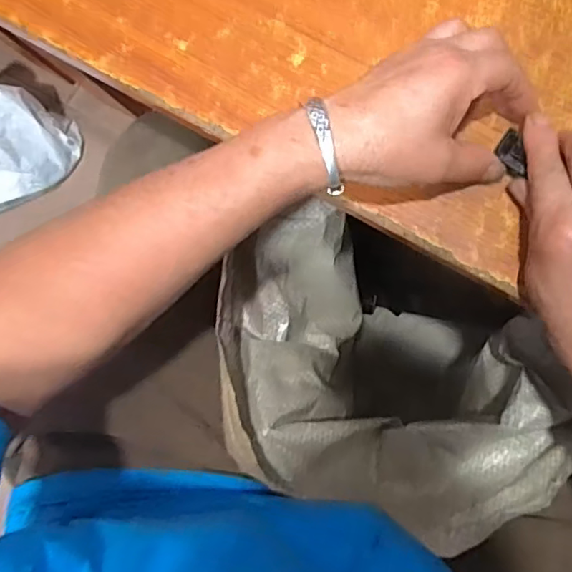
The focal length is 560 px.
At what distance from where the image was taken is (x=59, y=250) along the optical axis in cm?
28.4

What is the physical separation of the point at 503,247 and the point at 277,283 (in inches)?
8.64

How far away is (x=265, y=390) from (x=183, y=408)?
0.193ft

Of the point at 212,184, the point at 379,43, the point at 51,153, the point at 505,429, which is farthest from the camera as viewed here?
the point at 51,153

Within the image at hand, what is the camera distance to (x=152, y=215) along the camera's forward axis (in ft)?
0.942

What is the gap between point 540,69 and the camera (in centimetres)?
33.3

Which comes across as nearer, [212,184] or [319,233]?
[212,184]

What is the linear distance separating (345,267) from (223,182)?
273 mm

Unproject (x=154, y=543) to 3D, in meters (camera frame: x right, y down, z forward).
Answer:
(-0.056, 0.114, 0.298)

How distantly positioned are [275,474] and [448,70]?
12.03 inches

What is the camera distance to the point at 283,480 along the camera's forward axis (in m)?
0.438

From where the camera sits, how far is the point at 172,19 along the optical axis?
375 mm

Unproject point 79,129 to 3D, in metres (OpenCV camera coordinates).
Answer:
(-0.351, -0.279, 1.017)

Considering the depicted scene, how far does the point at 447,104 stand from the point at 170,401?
0.292 metres

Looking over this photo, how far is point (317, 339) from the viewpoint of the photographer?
1.761ft

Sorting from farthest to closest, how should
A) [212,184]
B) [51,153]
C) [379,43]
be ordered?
[51,153]
[379,43]
[212,184]

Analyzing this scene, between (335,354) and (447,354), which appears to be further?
(447,354)

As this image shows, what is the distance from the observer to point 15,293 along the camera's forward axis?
27.7 cm

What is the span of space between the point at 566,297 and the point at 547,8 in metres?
0.204

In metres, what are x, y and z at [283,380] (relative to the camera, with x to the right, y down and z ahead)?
(0.003, 0.069, 0.462)

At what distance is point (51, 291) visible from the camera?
27.9cm

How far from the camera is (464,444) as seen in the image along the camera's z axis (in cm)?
44.1
